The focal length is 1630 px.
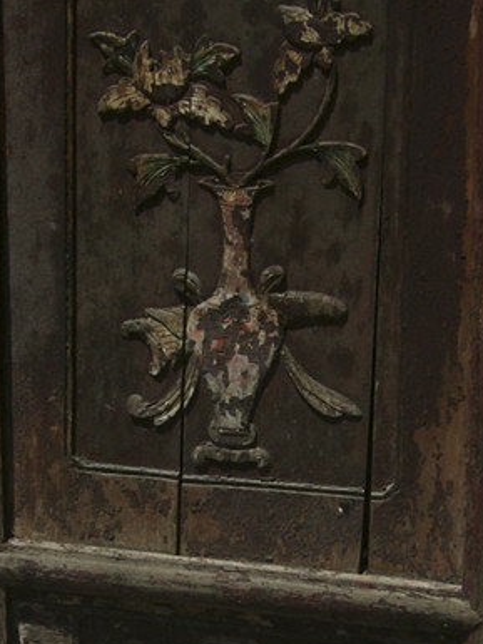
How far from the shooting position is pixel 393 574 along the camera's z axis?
90.7 inches

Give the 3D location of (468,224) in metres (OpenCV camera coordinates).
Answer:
(0.31, -0.13, 2.18)

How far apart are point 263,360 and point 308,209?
225 mm

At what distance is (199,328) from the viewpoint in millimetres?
2314

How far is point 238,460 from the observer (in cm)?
233

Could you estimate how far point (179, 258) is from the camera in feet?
7.55

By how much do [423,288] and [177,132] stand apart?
402 mm

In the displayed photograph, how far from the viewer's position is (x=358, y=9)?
2.16 meters

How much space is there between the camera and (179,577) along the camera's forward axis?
236 cm

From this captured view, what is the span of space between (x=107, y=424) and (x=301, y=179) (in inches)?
18.3

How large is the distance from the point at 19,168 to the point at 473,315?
0.68 meters

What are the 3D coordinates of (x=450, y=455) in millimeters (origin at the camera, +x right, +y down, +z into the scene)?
(290, 186, 2245)

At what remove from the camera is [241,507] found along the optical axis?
2.35m

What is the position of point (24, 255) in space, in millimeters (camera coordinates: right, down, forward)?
(-312, -96, 2357)

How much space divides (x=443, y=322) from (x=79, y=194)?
0.55m

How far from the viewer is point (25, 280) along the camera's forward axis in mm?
2364

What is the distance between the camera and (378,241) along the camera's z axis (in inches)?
87.3

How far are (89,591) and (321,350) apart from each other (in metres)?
0.51
